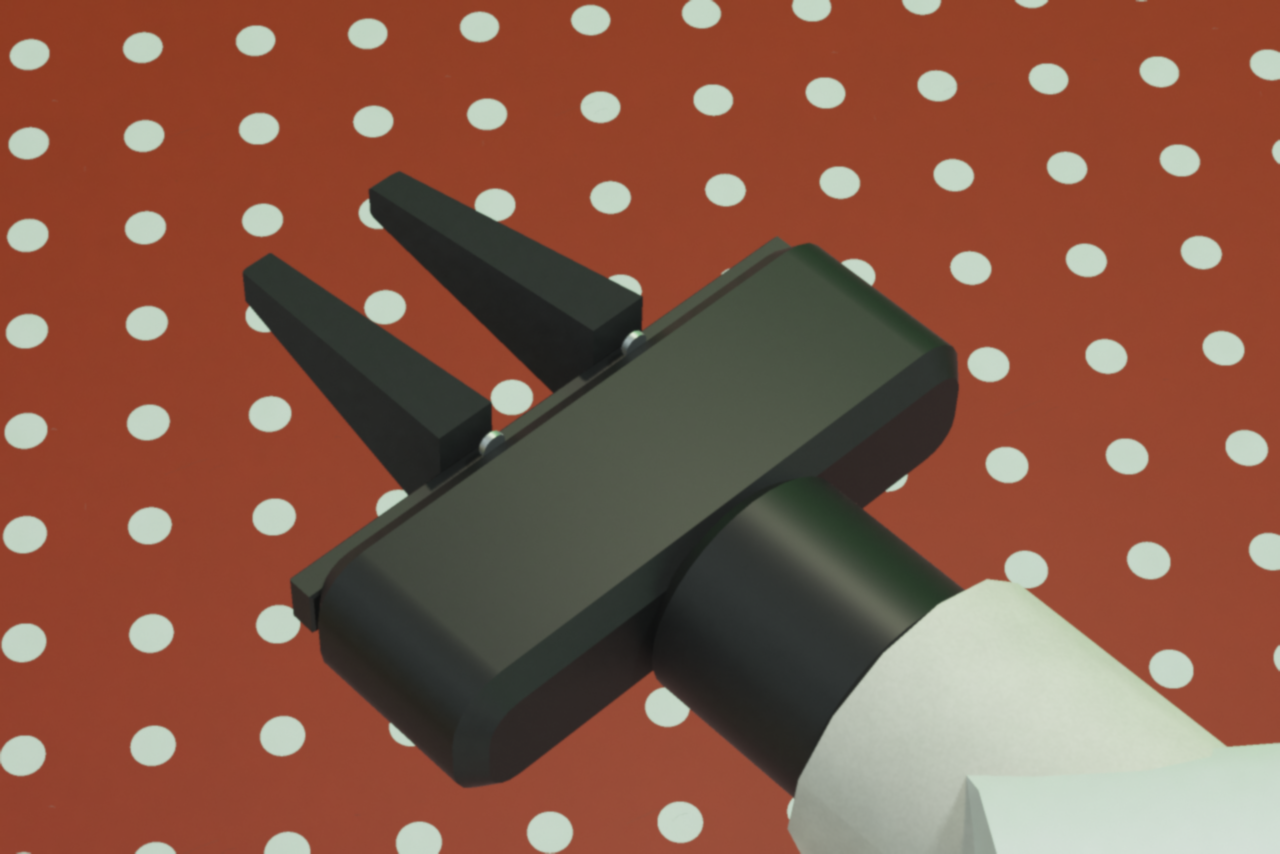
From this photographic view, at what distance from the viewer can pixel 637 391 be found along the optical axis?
22.38 inches

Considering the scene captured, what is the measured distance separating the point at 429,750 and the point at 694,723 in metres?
0.893

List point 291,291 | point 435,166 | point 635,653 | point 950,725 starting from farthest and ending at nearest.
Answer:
point 435,166, point 291,291, point 635,653, point 950,725

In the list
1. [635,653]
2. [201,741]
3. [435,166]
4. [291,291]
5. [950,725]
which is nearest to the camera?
[950,725]

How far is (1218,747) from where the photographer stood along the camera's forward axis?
0.518 m

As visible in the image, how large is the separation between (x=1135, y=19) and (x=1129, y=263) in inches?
6.03

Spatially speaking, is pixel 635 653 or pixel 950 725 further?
pixel 635 653

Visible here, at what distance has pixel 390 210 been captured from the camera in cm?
61.2

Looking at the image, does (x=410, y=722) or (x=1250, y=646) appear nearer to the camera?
(x=410, y=722)

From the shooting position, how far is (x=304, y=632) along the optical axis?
4.757ft

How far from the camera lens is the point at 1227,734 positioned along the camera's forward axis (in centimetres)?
143.0

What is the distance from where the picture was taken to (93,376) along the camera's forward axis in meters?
1.523

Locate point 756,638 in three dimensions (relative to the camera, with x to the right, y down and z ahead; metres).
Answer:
(0.019, 0.034, 0.533)

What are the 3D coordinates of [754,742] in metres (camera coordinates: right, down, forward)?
(0.019, 0.052, 0.539)

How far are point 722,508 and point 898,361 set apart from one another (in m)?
0.046

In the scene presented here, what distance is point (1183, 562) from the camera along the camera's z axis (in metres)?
1.477

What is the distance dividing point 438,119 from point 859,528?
3.568 ft

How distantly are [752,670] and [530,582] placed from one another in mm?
40

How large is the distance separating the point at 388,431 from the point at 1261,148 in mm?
1096

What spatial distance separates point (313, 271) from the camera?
5.110ft

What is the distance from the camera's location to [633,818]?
55.22 inches

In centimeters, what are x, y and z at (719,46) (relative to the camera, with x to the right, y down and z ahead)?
(4.0, -19.1, 163.8)

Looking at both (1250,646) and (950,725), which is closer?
(950,725)
